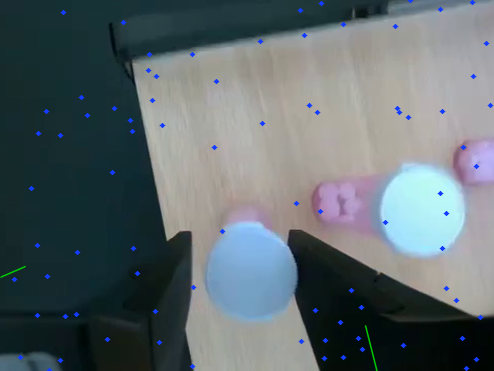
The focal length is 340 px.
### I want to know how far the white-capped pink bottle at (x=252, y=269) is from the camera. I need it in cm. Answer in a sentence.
Along the camera's viewing axis, the white-capped pink bottle at (x=252, y=269) is 8.7 centimeters out.

